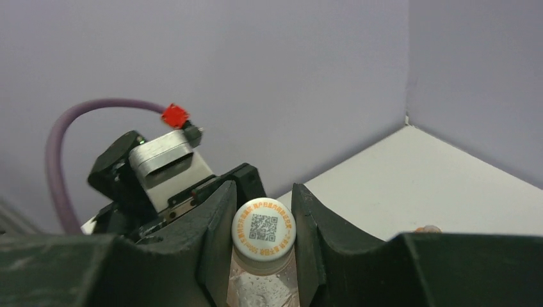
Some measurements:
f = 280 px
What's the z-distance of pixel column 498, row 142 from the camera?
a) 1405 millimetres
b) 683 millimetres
b
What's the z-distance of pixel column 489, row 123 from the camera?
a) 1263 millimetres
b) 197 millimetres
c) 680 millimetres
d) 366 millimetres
c
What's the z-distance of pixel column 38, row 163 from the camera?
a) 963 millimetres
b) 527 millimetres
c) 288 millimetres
b
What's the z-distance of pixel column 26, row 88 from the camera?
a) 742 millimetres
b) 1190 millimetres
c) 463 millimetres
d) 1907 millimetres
c
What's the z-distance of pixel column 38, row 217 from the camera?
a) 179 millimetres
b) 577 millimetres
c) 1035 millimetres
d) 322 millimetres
b
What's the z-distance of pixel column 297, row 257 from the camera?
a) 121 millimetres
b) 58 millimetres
a
